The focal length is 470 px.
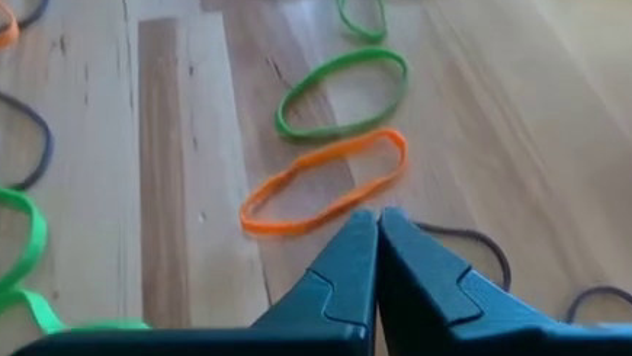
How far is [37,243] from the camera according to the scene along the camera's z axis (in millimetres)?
181

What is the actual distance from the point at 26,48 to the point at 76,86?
39 mm

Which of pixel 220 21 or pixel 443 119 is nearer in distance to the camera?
pixel 443 119

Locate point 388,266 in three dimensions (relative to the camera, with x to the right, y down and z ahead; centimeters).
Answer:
(1.3, 1.5, 8.4)

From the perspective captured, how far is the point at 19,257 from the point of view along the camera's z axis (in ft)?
0.59

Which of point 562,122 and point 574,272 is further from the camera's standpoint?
point 562,122

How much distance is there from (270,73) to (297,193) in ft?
0.22

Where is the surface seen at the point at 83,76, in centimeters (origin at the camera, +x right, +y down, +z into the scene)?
(-11.1, -4.9, 22.7)

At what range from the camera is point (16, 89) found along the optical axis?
22.2cm

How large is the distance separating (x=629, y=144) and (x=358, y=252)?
19.5 cm

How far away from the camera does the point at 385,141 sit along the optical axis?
21.2cm

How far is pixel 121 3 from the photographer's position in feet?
0.83

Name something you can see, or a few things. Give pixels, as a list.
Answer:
- green band [342, 90]
- orange band [324, 183]

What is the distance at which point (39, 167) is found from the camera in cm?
20.0

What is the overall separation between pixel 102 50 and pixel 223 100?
7.0 cm

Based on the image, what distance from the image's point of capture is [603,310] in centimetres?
17.5

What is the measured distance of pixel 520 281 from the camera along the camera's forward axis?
180 mm

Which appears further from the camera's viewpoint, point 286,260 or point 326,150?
point 326,150
